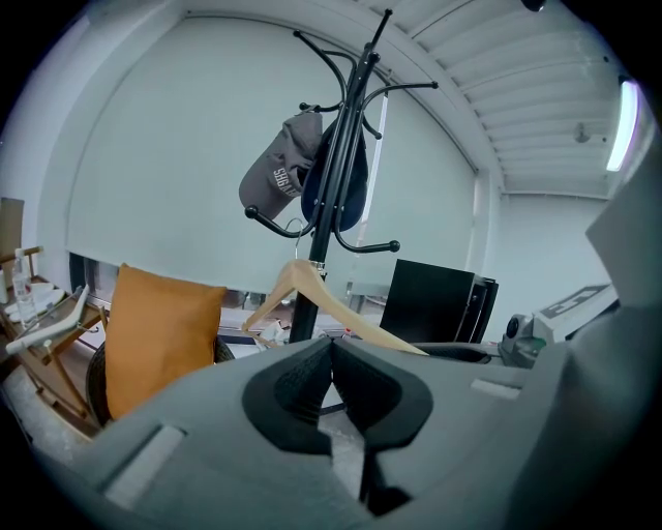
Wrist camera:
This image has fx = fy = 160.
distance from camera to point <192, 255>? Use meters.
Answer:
0.531 meters
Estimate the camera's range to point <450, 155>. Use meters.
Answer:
1.213 meters
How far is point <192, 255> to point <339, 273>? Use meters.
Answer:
0.707 meters
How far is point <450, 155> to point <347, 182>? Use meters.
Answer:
1.834 meters
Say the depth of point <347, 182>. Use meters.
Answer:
0.279 meters
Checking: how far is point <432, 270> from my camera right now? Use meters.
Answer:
0.563 meters
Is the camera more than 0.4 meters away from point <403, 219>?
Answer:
yes
